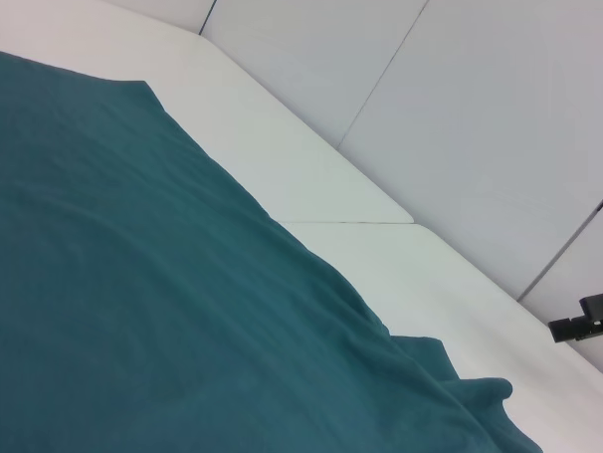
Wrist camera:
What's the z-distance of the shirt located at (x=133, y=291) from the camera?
409 millimeters
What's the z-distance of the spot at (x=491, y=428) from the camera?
494 millimeters
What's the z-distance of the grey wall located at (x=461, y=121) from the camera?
886 millimeters
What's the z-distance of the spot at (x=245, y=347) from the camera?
420 millimeters
